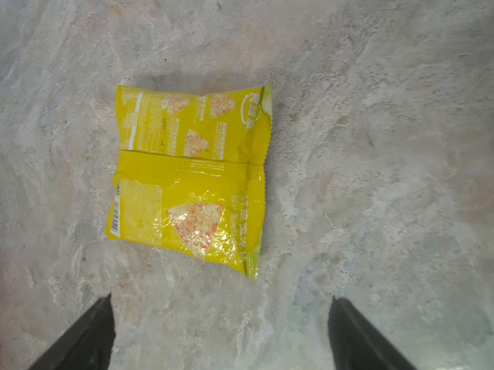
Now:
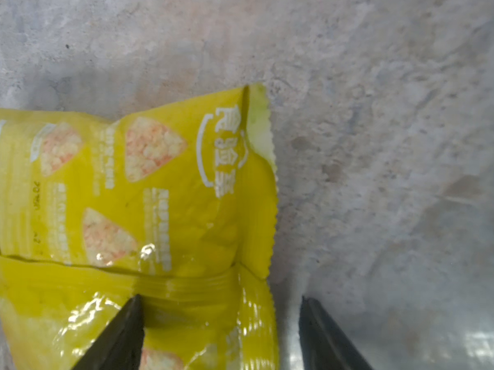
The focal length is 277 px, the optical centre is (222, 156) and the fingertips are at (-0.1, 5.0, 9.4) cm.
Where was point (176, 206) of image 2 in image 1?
[229, 130]
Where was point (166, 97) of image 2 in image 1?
[219, 85]
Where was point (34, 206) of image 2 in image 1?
[162, 129]
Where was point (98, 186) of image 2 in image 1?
[196, 119]
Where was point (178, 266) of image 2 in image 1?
[227, 156]
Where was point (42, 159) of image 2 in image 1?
[168, 108]
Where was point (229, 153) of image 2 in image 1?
[253, 112]
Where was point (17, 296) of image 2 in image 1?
[143, 173]
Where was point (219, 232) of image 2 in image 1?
[245, 145]
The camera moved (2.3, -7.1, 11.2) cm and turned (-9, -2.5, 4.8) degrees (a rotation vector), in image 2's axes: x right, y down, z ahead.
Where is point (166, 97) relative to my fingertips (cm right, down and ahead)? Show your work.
Same point in image 1: (219, 85)
Lens distortion: small, but non-square pixels can throw off triangulation
Depth ≈ 11.4 cm
Right of the camera = (x - centre x) · depth / focal length = (166 - 222) · 11.4 / 277 = -2.3 cm
Down from the camera = (y - centre y) · depth / focal length = (97 - 156) · 11.4 / 277 = -2.4 cm
Offset = (right, down, depth) - fingertips = (-2.3, -2.4, 11.4) - (-0.1, 5.0, 9.4) = (-2.2, -7.4, 2.0) cm
Between the fingers? no
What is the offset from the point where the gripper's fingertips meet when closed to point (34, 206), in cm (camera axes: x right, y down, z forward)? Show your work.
Same point in image 1: (162, 129)
Lens distortion: small
Corrected for the turn = (162, 129) rotated by (9, 2.5, -4.8) degrees = (169, 89)
Shift in x = 169 - 34 = 135 px
Pixels from centre = 169 - 222 = -53 px
Depth = (focal length · move right - pixels from centre · move ahead) / shift = (277 · 2.3 - (-53) · 11.2) / 135 = (637.1 - (-593.6)) / 135 = 1230.7 / 135 = 9.1 cm
Right of the camera = (x - centre x) · depth / focal length = (34 - 222) · 9.1 / 277 = -6.2 cm
Down from the camera = (y - centre y) · depth / focal length = (206 - 156) · 9.1 / 277 = 1.6 cm
Offset = (right, down, depth) - fingertips = (-6.2, 1.6, 9.1) - (-0.1, 5.0, 9.4) = (-6.1, -3.4, -0.3) cm
Between the fingers? no
